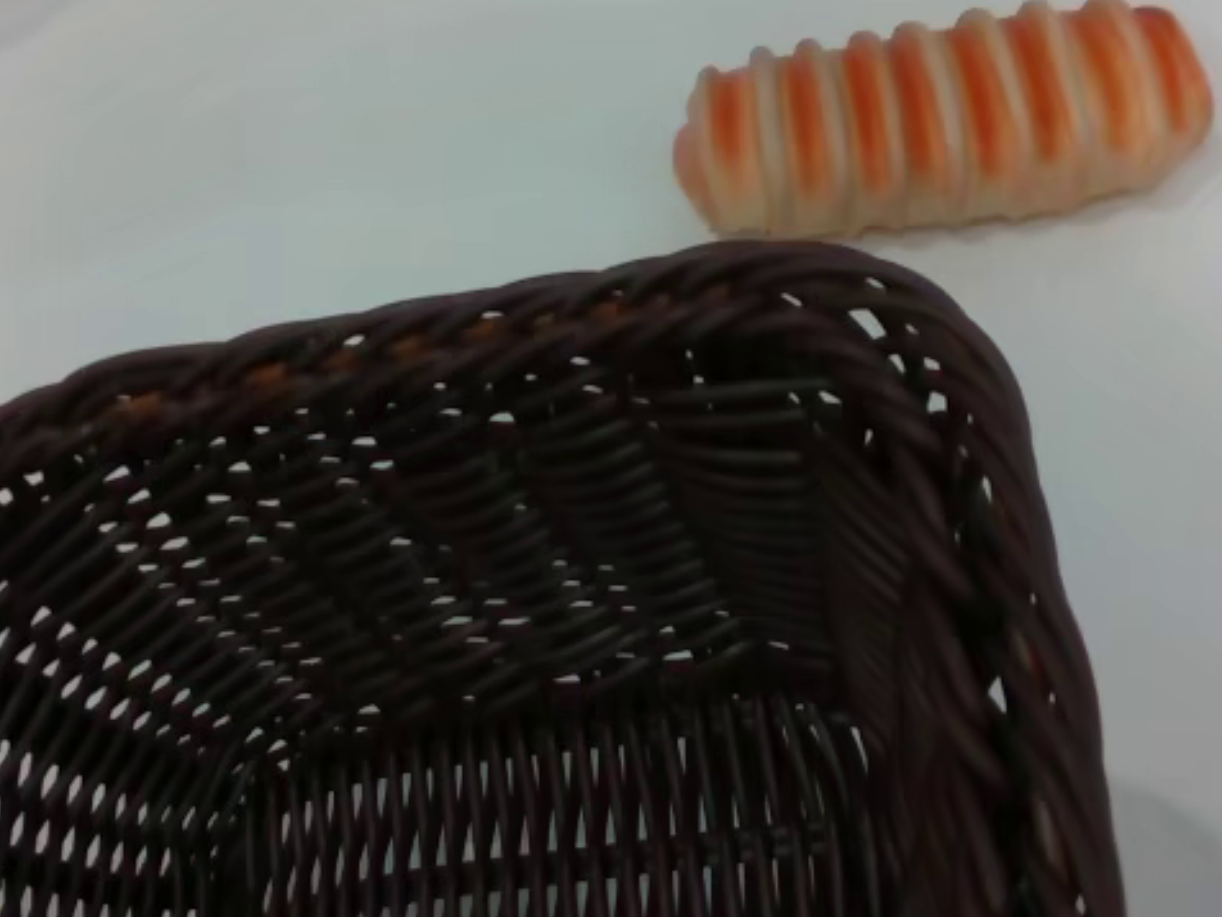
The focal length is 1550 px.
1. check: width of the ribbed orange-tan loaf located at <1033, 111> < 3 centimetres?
no
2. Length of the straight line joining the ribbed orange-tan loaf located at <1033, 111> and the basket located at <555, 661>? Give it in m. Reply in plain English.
The distance from the ribbed orange-tan loaf located at <1033, 111> to the basket located at <555, 661> is 0.192 metres.
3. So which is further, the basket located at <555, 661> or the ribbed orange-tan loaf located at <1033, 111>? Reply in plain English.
Depth comparison of the basket located at <555, 661> and the ribbed orange-tan loaf located at <1033, 111>: the farther is the ribbed orange-tan loaf.
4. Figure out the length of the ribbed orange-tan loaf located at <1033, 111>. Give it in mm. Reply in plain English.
The maximum extent of the ribbed orange-tan loaf located at <1033, 111> is roughly 143 millimetres.
